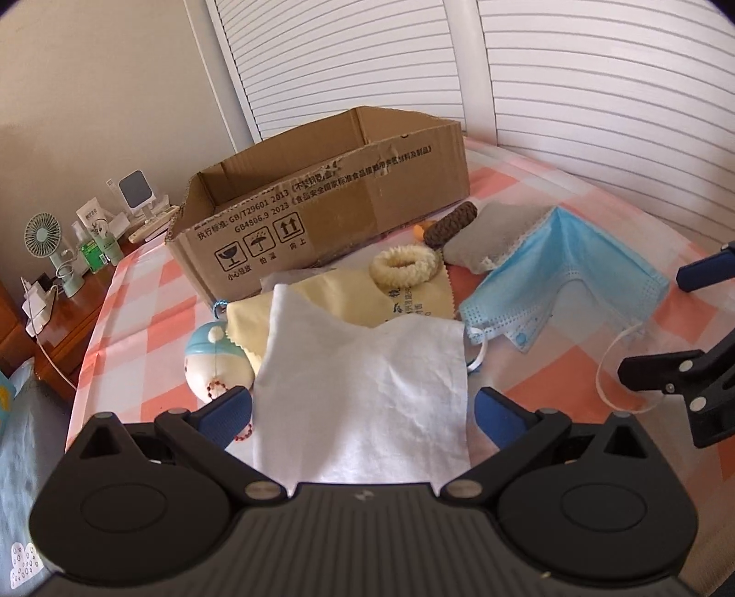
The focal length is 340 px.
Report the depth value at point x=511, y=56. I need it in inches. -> 13.0 inches
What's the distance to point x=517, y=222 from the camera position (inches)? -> 7.3 inches
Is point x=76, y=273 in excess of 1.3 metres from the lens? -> No
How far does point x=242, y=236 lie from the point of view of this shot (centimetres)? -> 23.5 centimetres
